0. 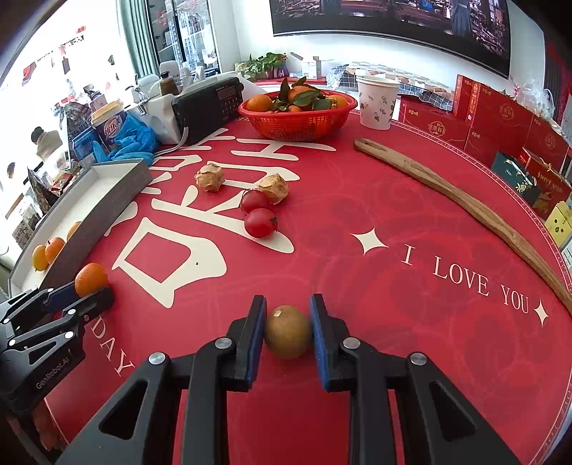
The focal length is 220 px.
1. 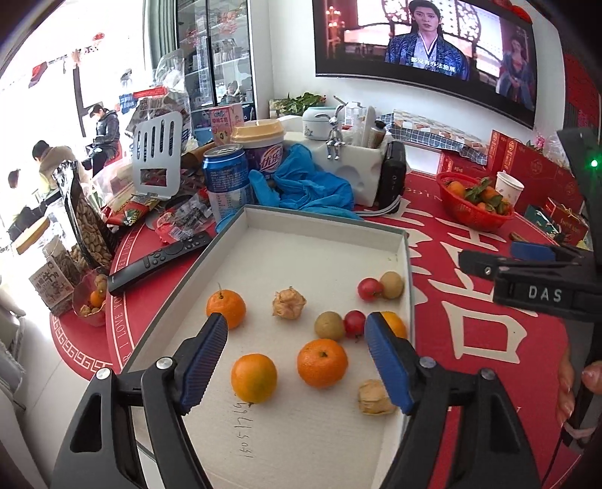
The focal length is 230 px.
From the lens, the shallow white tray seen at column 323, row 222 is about 27.9 centimetres away.
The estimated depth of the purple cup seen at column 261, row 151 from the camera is 29.6 centimetres.
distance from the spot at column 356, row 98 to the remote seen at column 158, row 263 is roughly 193.1 centimetres
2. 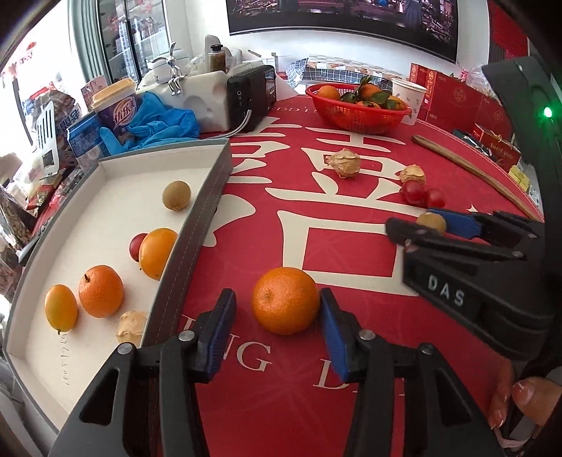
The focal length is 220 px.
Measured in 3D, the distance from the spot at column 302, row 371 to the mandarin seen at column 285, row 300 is 4.4 centimetres.
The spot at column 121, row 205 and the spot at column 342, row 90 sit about 40.5 centimetres from each other.
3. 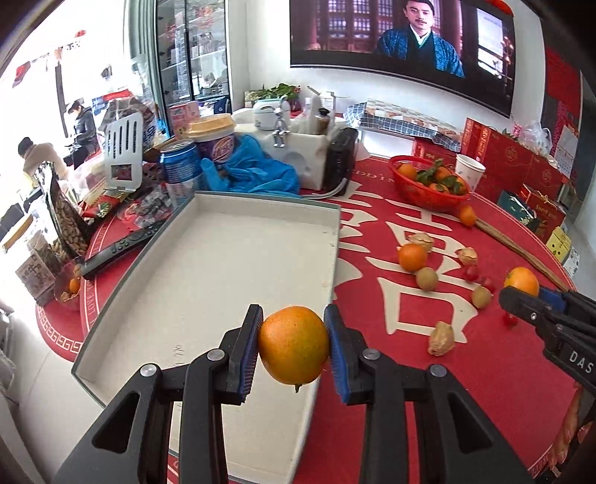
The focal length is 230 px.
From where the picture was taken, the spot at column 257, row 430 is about 13.3 centimetres away.
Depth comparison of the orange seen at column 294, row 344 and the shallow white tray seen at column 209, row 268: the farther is the shallow white tray.
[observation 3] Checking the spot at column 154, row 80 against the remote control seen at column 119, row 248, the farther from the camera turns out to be the spot at column 154, row 80.
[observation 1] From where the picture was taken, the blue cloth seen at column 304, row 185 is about 31.1 centimetres away.
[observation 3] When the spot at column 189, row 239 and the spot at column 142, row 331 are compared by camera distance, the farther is the spot at column 189, row 239.
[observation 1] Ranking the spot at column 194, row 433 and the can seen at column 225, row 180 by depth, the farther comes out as the can seen at column 225, row 180.
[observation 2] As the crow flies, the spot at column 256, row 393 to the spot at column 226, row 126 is 31.9 centimetres.
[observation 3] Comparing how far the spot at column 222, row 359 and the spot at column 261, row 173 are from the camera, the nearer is the spot at column 222, row 359.
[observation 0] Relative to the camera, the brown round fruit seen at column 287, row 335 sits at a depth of 9.6 centimetres.
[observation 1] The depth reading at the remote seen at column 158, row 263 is 25.3 centimetres.
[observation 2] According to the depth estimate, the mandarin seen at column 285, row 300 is 10.1 centimetres from the camera.
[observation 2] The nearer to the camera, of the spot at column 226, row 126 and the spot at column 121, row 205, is the spot at column 121, row 205.
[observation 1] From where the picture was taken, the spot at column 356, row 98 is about 151.1 centimetres away.
